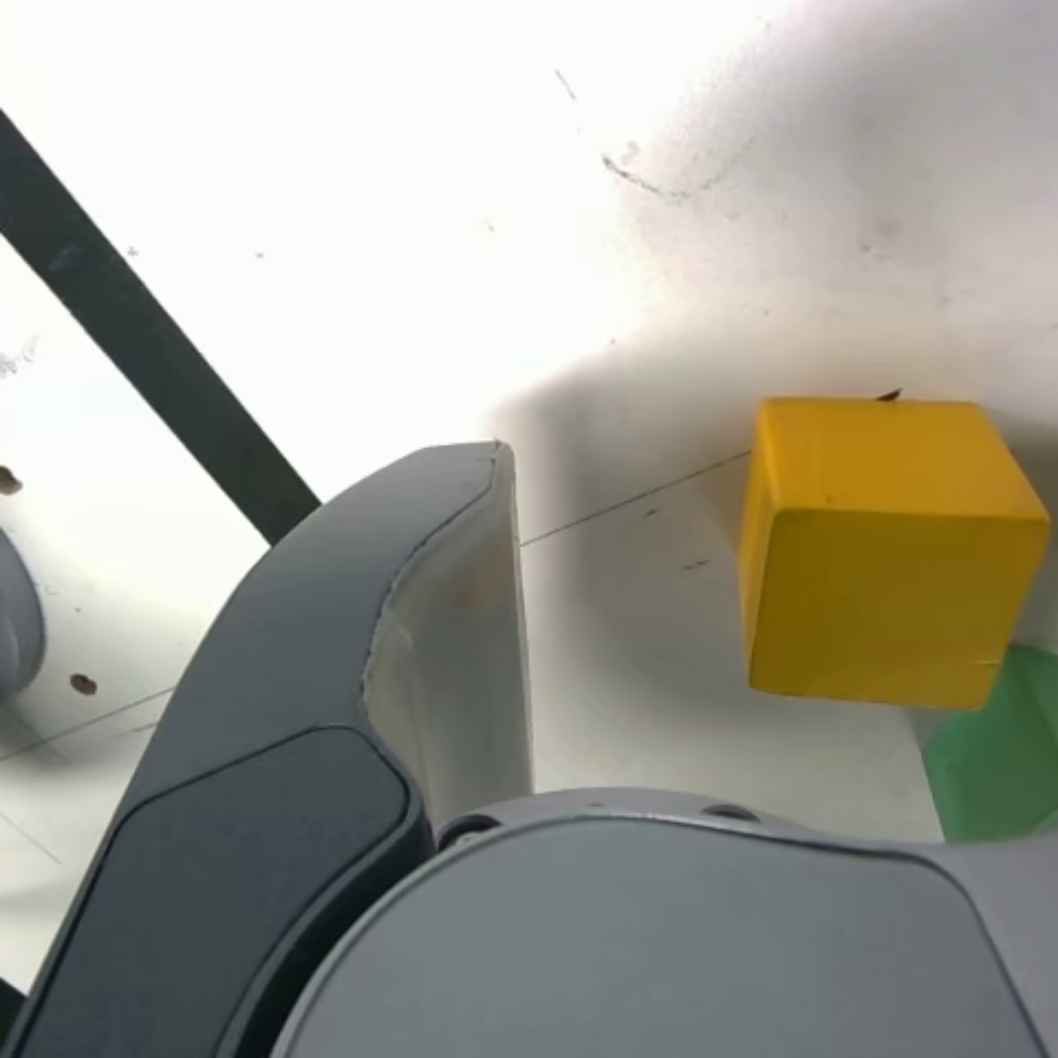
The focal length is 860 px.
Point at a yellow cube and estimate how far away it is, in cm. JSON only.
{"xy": [893, 545], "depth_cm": 12.9}
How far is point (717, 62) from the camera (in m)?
0.136
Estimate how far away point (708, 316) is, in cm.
15.9
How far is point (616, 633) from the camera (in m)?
0.205
